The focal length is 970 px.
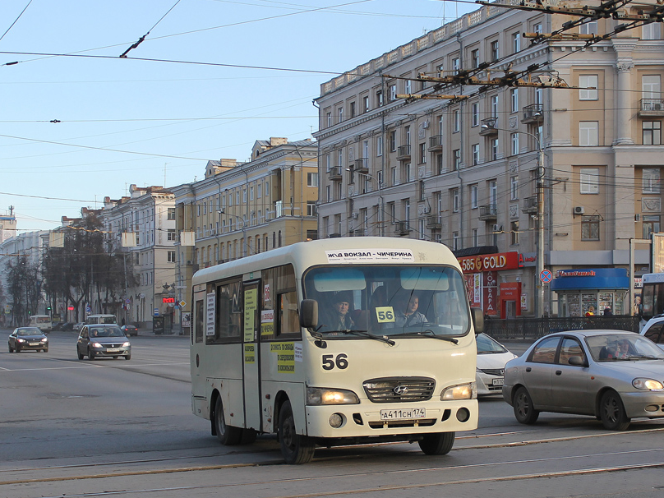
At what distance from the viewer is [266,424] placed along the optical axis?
1103 centimetres

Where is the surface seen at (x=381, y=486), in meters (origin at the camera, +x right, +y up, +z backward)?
(0.46, -2.18, -8.91)

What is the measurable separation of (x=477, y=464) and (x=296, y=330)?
235cm

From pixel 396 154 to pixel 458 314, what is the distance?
5745cm

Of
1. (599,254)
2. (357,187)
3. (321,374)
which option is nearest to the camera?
(321,374)

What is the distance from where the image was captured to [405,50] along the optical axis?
65213mm

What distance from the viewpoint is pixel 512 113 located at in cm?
5601

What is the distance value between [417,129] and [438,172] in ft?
12.4

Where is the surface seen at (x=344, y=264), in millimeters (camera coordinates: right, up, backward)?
(137, -162, -10323)

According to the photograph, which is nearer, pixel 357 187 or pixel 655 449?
pixel 655 449

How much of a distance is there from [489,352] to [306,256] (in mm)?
9858

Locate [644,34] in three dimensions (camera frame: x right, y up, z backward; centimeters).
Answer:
(1738, 1191, -5302)

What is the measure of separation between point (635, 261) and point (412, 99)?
1389 inches

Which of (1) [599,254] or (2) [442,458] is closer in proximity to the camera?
(2) [442,458]

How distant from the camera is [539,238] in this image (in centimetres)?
3956

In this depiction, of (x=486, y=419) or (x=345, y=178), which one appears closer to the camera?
(x=486, y=419)

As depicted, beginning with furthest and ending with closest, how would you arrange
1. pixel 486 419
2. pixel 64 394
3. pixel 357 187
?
1. pixel 357 187
2. pixel 64 394
3. pixel 486 419

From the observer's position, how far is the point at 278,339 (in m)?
10.7

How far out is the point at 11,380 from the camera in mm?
29378

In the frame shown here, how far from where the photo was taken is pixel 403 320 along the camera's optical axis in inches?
400

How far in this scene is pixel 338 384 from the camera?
9.82m

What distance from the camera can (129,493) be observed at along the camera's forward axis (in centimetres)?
904

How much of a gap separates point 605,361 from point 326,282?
4987 mm
